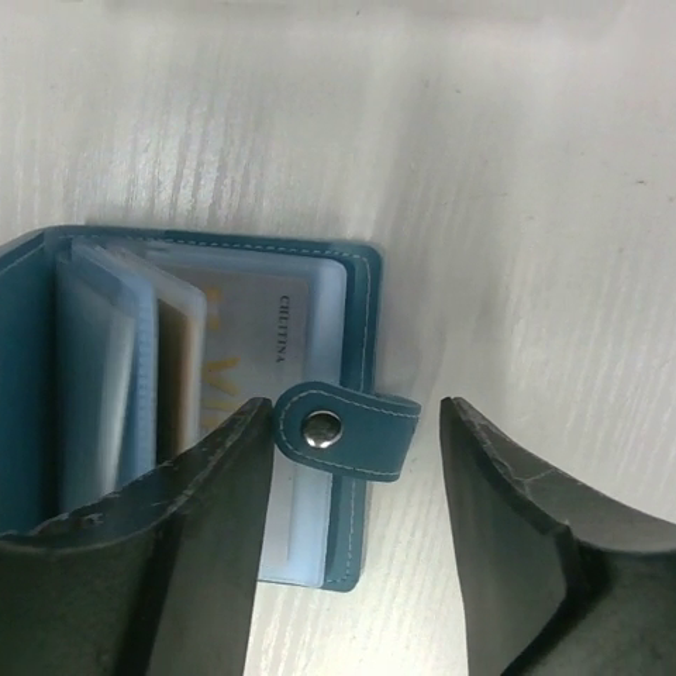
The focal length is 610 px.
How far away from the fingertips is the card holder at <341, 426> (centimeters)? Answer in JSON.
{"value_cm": 1.2}
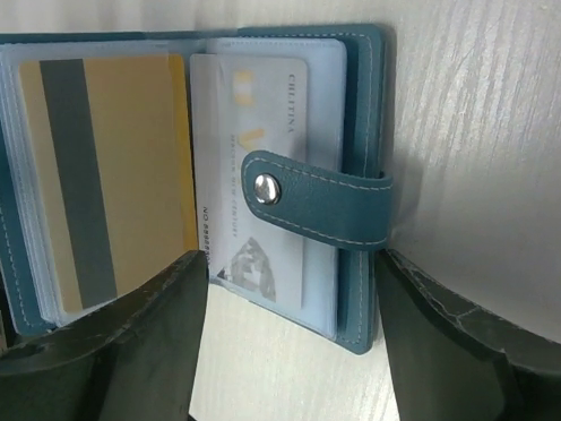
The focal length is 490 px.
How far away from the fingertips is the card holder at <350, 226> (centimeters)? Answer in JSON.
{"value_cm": 2.5}
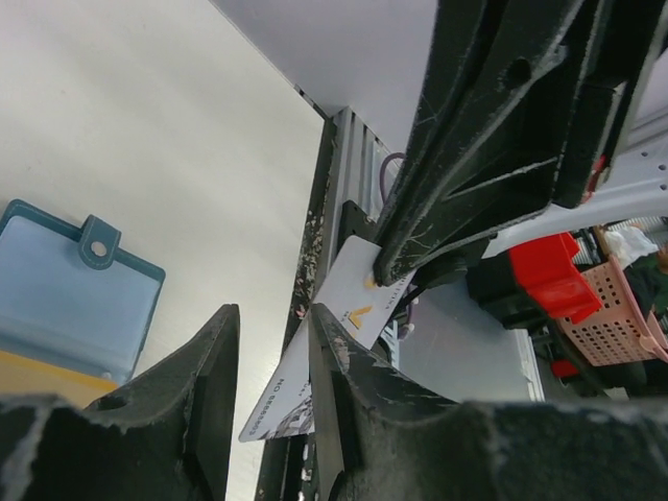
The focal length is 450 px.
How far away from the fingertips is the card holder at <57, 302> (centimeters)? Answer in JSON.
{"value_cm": 16.1}
